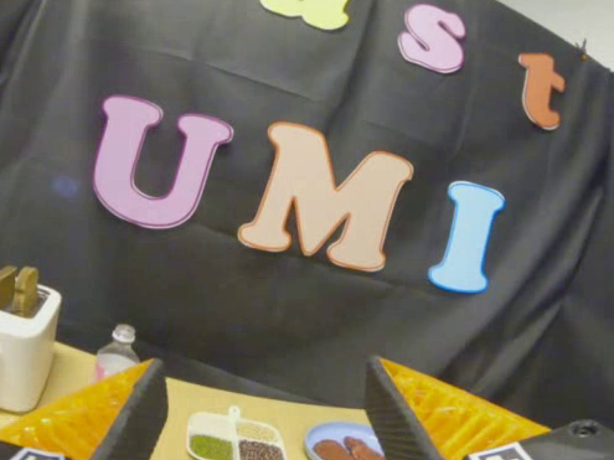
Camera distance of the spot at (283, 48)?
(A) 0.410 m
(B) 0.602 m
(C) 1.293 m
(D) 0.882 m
(D)
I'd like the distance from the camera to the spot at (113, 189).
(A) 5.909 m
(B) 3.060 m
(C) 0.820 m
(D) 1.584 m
(C)
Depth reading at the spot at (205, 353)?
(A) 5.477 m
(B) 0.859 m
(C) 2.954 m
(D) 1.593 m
(B)
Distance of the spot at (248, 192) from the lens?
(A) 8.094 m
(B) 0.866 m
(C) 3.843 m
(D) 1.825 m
(B)
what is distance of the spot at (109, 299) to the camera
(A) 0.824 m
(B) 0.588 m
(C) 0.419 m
(A)
